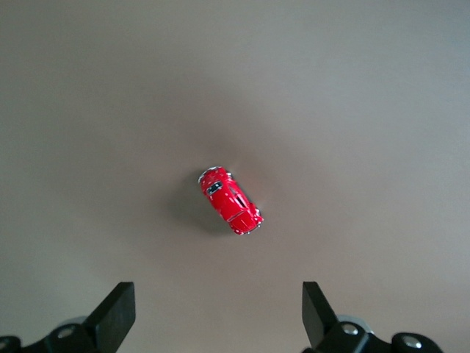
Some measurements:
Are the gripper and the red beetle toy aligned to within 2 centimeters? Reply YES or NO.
NO
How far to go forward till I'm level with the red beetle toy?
21.8 centimeters
